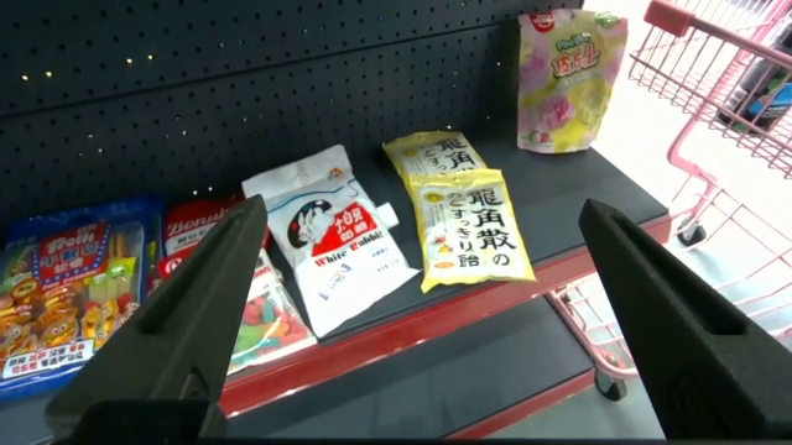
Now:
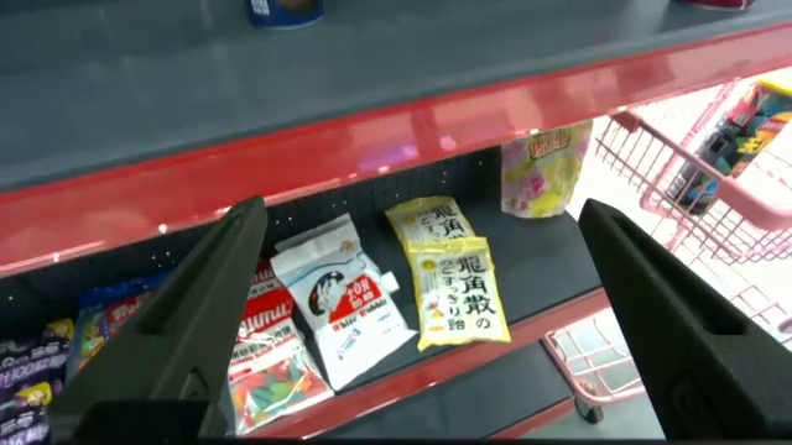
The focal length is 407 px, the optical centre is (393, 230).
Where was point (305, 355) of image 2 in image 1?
[281, 293]
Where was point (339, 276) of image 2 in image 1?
[326, 205]
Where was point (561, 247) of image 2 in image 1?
[587, 185]
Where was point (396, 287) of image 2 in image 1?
[395, 222]
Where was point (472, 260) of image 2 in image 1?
[485, 192]
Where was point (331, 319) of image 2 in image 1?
[314, 252]
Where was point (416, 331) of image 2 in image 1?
[419, 270]
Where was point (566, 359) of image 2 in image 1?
[585, 327]
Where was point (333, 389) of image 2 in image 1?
[316, 336]
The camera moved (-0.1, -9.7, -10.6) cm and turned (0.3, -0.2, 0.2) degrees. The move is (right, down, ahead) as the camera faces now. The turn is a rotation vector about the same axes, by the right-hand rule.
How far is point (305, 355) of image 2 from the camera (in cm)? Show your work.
Match in image 1: (281, 293)
Lens distortion: small
With the camera's turn undone = (281, 293) rotated by (-0.3, 0.2, -0.2) degrees = (283, 296)
Shift in y = 296 - 355 = -59 px
Pixels from centre = 296 - 230 = 66 px
Depth = (focal length × move down - pixels from centre × move ahead) / shift = (407 × (-9.7) - 66 × (-10.6)) / (-59) = (-3947.9 - (-699.6)) / (-59) = -3248.3 / (-59) = 55.1 cm
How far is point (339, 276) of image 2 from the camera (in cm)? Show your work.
Match in image 1: (326, 205)
Lens distortion: small
With the camera's turn undone = (326, 205) rotated by (-0.3, 0.2, -0.2) degrees = (327, 207)
Shift in y = 207 - 276 = -69 px
Pixels from centre = 207 - 230 = -23 px
Depth = (focal length × move down - pixels from centre × move ahead) / shift = (407 × (-9.7) - (-23) × (-10.6)) / (-69) = (-3947.9 - 243.8) / (-69) = -4191.7 / (-69) = 60.7 cm
